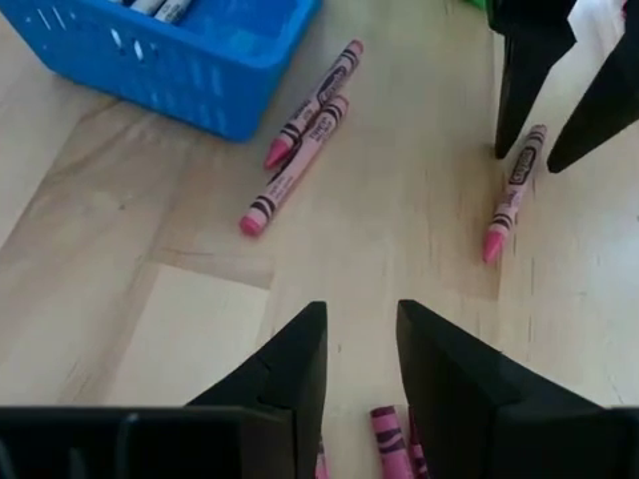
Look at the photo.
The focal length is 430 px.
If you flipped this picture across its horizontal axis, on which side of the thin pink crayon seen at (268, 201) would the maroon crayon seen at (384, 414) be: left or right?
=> right
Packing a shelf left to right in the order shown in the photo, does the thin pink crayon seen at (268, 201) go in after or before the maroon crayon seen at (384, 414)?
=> before
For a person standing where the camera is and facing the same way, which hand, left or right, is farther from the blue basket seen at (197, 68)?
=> right
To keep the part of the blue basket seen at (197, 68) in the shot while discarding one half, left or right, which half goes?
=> right
